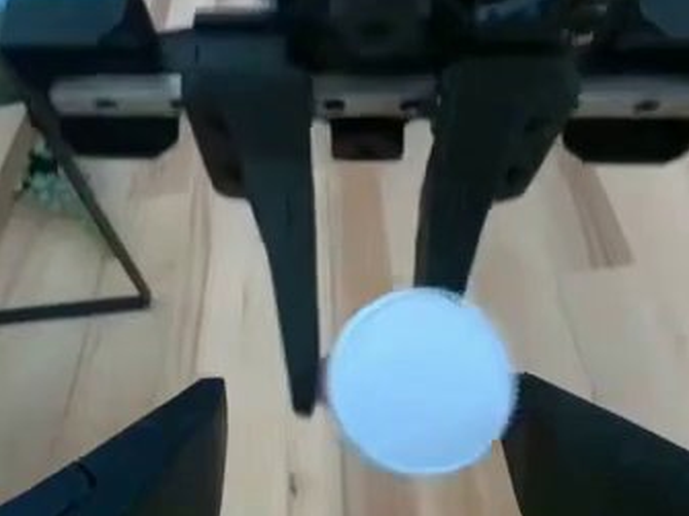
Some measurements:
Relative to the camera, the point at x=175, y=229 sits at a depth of forty-three centimetres.
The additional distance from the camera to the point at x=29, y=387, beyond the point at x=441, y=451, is twenty-seven centimetres.
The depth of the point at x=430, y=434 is nine centimetres.
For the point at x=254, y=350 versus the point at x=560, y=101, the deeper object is the point at x=254, y=350.
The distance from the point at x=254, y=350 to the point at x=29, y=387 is thirteen centimetres.
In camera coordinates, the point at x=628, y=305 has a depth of thirty-six centimetres.
